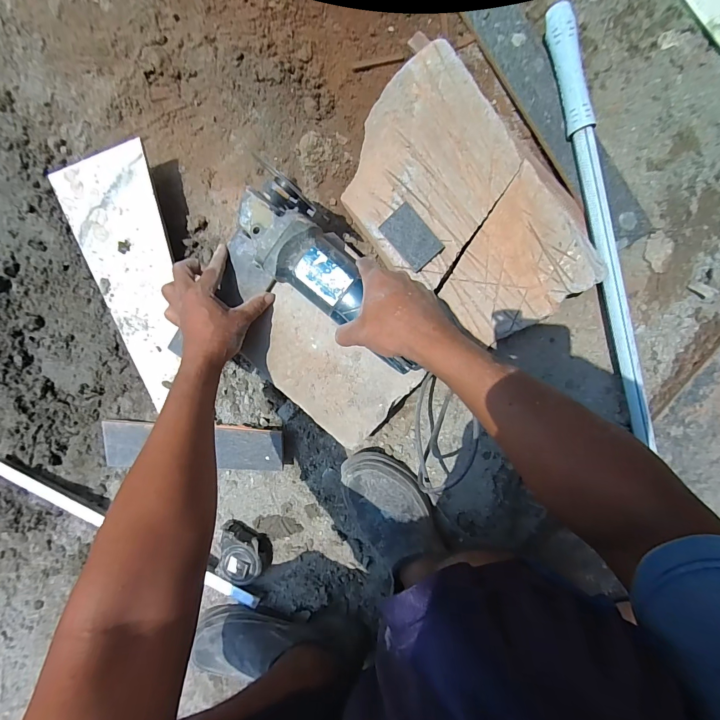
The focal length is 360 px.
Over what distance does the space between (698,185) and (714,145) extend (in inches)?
1.88

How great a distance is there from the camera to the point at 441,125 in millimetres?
428

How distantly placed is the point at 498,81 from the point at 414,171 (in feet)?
0.659

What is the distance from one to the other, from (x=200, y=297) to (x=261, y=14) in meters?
0.429

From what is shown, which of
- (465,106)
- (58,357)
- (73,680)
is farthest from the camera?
(58,357)

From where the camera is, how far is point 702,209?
1.611 ft

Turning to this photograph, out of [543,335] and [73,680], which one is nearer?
[73,680]

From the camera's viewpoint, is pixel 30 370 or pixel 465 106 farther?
pixel 30 370

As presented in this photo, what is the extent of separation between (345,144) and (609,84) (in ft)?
1.157

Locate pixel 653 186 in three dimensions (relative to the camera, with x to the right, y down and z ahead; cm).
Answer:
(38.3, -22.6, 47.3)

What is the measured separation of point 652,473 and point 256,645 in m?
0.559

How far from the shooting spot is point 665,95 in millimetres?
457

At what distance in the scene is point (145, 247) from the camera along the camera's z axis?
0.508 m

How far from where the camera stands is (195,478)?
12.52 inches

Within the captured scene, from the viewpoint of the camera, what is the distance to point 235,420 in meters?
0.555

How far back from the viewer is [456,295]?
0.461 meters

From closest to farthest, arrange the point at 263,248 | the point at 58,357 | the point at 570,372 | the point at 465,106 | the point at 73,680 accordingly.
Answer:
the point at 73,680 → the point at 263,248 → the point at 465,106 → the point at 570,372 → the point at 58,357

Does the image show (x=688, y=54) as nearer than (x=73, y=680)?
No

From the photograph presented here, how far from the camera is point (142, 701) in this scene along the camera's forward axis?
21.6cm

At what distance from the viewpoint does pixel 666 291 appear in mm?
498

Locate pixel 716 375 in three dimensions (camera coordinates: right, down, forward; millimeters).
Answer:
(464, 20, 473)

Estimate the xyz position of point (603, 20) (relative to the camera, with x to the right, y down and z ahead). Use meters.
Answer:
(0.316, -0.441, 0.471)

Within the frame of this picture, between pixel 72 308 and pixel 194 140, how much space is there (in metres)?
0.319
